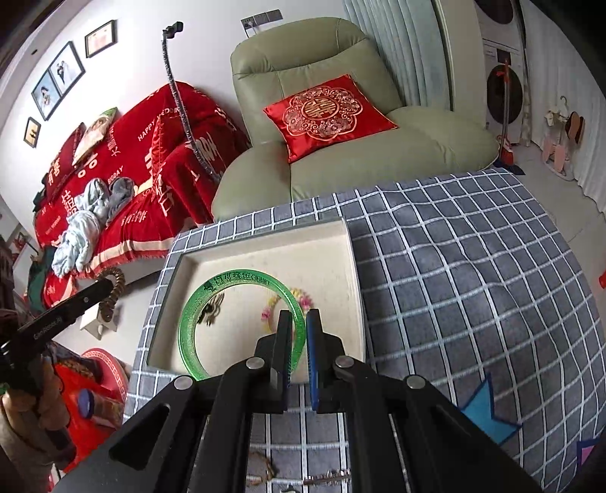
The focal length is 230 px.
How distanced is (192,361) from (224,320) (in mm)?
192

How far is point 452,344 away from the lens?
0.197 metres

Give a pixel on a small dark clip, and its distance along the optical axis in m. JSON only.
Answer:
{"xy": [212, 311], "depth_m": 0.321}

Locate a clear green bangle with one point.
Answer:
[235, 322]

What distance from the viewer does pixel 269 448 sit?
18.7 cm

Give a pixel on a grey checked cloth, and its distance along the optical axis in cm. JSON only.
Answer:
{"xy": [474, 273], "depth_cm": 23.1}

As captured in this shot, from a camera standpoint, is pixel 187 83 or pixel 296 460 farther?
pixel 187 83

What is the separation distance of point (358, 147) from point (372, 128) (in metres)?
0.128

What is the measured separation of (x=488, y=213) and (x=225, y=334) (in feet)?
1.437

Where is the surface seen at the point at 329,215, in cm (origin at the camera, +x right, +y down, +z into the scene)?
(5.5, -7.2, 37.9)

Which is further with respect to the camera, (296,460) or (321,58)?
(321,58)

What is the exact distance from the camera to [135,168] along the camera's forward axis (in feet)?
3.891

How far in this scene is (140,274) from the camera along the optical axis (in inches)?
44.71

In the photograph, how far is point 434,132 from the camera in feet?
1.935

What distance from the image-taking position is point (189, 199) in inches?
31.65

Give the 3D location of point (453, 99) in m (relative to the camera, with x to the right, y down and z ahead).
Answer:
(0.732, -0.744, 0.711)

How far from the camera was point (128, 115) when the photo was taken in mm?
1014

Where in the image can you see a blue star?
(489, 417)

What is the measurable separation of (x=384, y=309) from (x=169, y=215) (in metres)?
0.838

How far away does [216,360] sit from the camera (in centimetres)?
27.1

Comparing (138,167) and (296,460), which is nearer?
(296,460)
